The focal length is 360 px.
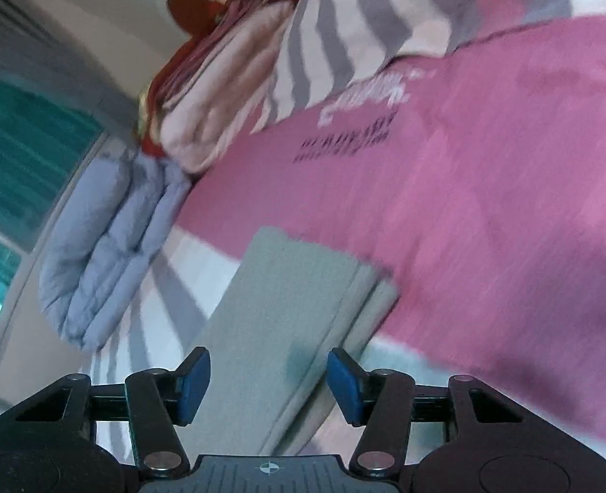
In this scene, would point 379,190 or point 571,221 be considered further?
point 379,190

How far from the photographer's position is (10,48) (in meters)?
1.119

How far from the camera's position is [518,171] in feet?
0.522

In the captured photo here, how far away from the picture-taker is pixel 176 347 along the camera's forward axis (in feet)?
1.227

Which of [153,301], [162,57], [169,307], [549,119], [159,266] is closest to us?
[549,119]

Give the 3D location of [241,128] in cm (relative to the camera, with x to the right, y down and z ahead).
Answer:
(-13.6, -26.9, 78.4)

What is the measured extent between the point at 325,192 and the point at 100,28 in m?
1.886

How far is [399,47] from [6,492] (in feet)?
1.390

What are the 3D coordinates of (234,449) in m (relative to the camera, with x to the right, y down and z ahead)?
(-0.041, 0.127, 0.198)

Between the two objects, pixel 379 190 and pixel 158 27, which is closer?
pixel 379 190

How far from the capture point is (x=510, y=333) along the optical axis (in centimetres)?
12.1

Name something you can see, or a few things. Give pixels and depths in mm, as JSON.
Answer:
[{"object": "pants", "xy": [288, 321], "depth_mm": 230}, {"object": "striped pillow", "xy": [416, 14], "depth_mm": 304}]

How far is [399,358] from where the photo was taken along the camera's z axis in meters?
0.156

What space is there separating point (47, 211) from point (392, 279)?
1813 mm

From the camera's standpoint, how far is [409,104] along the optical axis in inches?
10.95

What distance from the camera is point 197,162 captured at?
81.7 centimetres

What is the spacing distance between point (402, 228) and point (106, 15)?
194.3cm

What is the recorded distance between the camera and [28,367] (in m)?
1.357
